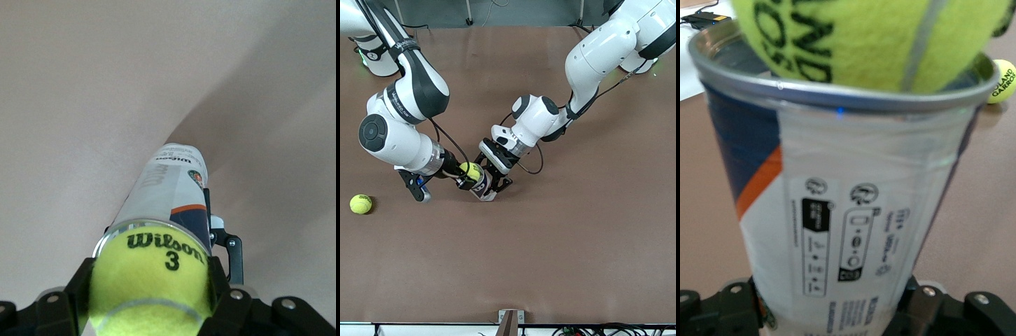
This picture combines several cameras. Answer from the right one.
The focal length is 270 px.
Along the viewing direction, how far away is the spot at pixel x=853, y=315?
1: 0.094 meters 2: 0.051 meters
1
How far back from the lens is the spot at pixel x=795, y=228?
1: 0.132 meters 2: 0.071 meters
2
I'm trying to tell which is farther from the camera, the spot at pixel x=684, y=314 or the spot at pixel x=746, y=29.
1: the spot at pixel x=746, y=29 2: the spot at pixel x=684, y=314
2
